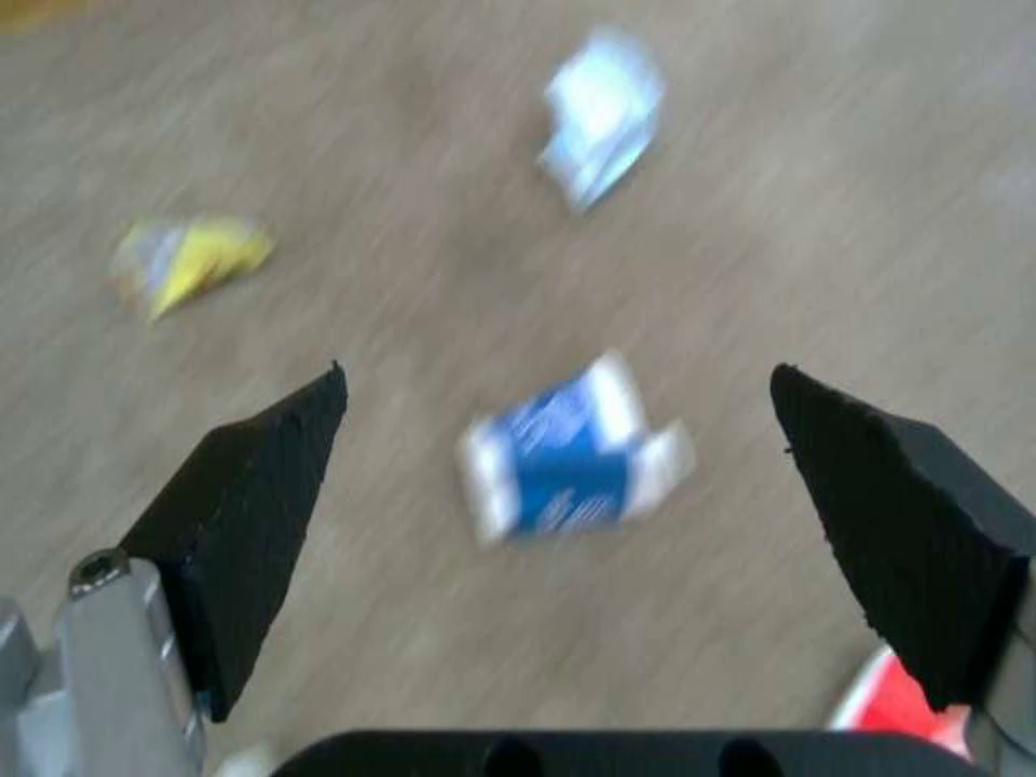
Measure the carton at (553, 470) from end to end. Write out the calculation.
True span ≈ 12.9 cm
Edges: (471, 514), (646, 422)
Span in pixels = √((646 − 471)² + (514 − 422)²) = 198 px
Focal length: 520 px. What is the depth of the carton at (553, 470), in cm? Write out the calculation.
Depth = focal length × true span / span in pixels = 520 × 12.9 / 198 = 33.9 cm
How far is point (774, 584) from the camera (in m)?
0.328
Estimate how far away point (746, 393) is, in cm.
37.0
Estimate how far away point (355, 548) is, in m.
0.338
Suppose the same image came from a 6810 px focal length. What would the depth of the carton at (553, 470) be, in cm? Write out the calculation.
Depth = focal length × true span / span in pixels = 6810 × 12.9 / 198 = 443.7 cm
